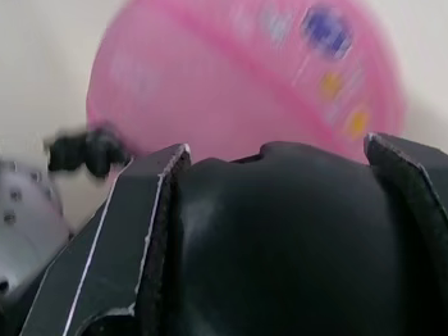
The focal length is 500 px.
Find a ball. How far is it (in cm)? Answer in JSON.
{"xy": [242, 50], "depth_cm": 22.4}
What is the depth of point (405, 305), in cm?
6.4
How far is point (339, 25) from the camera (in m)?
0.237
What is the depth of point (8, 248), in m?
0.234
